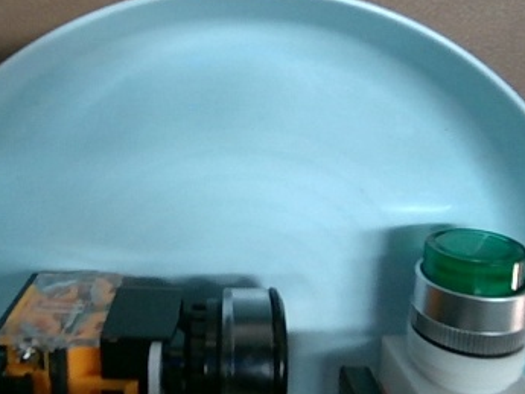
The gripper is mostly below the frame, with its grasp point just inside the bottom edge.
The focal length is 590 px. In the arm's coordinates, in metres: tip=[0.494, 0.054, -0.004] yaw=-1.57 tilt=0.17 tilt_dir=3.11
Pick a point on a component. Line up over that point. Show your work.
Component: pixel (107, 356)
Spot straight below the gripper: (168, 381)
Error right in the picture ≈ -0.011 m
Error up in the picture ≈ 0.027 m
Picture right, in the arm's axes = (cos(yaw), sin(yaw)) = (cos(-1.57), sin(-1.57)) = (0.001, -1.000)
Picture up, in the arm's axes = (-sin(yaw), cos(yaw)) = (1.000, 0.001)
Move = error right × picture right + error up × picture up = -0.011 × (0.001, -1.000) + 0.027 × (1.000, 0.001) = (0.027, 0.011) m
New position = tip + move = (0.494, 0.054) + (0.027, 0.011) = (0.521, 0.065) m
Distance to move = √(0.027² + 0.011²) = 0.029 m
Lined up to begin with (within 0.02 m)? 0.029 ≥ 0.02, so no
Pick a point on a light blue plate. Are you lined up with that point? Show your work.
Light blue plate: pixel (277, 136)
Spot straight below the gripper: (168, 381)
Error right in the picture ≈ 0.030 m
Error up in the picture ≈ 0.069 m
Picture right, in the arm's axes = (cos(yaw), sin(yaw)) = (cos(-1.57), sin(-1.57)) = (0.001, -1.000)
Picture up, in the arm's axes = (-sin(yaw), cos(yaw)) = (1.000, 0.001)
Move = error right × picture right + error up × picture up = 0.030 × (0.001, -1.000) + 0.069 × (1.000, 0.001) = (0.069, -0.030) m
New position = tip + move = (0.494, 0.054) + (0.069, -0.030) = (0.563, 0.024) m
Distance to move = √(0.069² + (-0.030)²) = 0.075 m
Lined up (within 0.02 m)? 0.075 ≥ 0.02, so no
